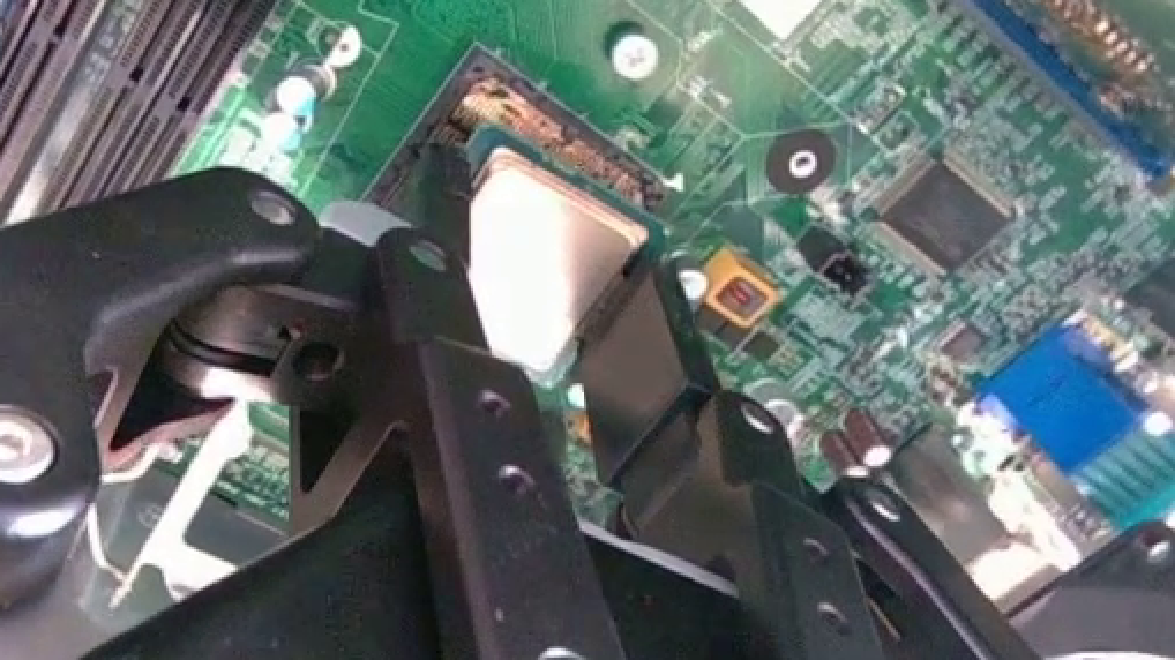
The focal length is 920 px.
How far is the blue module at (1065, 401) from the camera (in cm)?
17.7
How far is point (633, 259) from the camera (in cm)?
15.9
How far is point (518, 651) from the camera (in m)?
0.07
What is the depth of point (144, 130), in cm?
14.8
